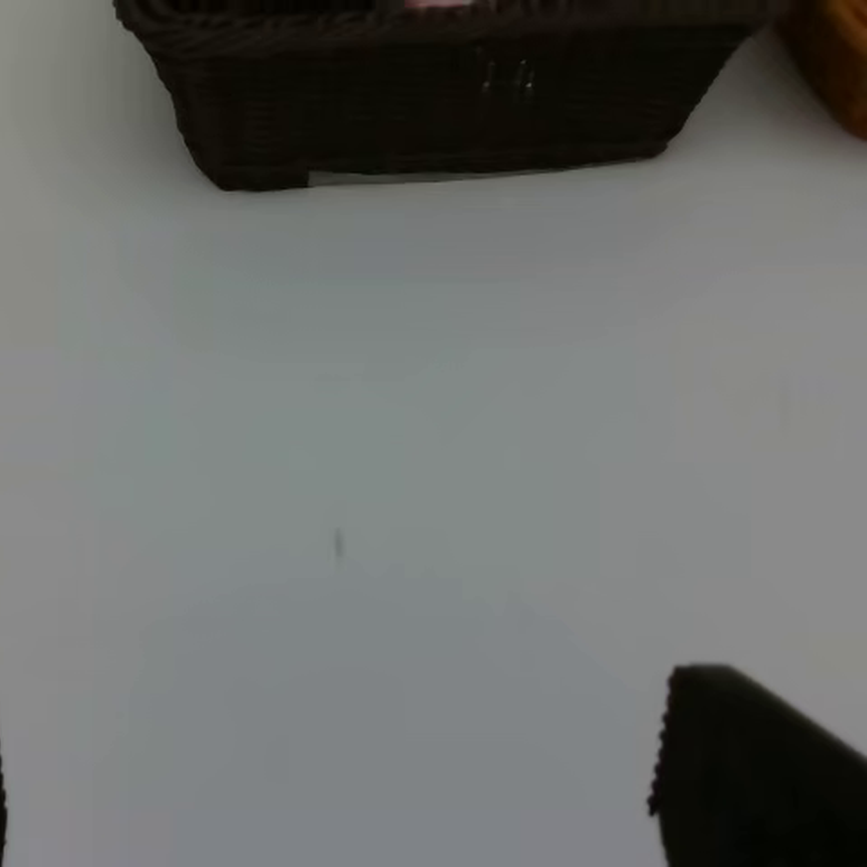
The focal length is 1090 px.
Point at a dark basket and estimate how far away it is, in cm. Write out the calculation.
Position in the image: (291, 89)
Opposite edges: (172, 94), (701, 94)
Span in the image = 701 - 172 = 529 px
Physical span: about 24.3 cm
Depth = focal length * physical span / span in the image = 1090 * 24.3 / 529 = 50.1 cm
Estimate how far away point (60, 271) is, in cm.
49.5
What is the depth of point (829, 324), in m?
0.496
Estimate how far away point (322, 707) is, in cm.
38.3
